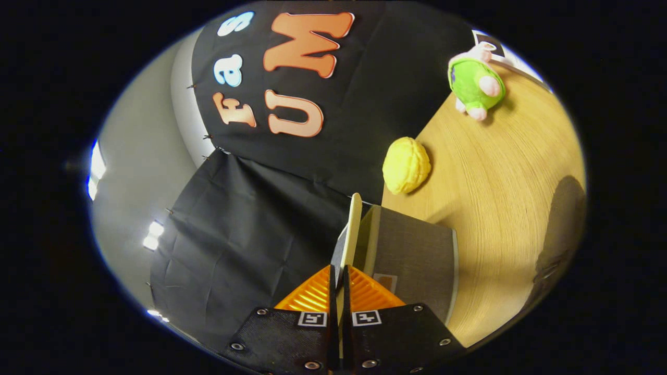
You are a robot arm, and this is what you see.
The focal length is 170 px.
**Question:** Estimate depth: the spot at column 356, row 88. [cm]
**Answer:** The spot at column 356, row 88 appears at a camera distance of 51.5cm.

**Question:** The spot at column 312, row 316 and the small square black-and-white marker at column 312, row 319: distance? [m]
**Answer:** Measured in 3D, the distance from the spot at column 312, row 316 to the small square black-and-white marker at column 312, row 319 is 0.002m.

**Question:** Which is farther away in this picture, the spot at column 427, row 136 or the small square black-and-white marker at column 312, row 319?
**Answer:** Given the spot at column 427, row 136 and the small square black-and-white marker at column 312, row 319, the farther one from the lens is the spot at column 427, row 136.

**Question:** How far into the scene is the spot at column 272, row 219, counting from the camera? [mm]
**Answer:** Along the camera's viewing axis, the spot at column 272, row 219 is 901mm out.

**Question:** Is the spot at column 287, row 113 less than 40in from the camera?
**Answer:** Yes.

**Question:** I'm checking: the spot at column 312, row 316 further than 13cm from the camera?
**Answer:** No.

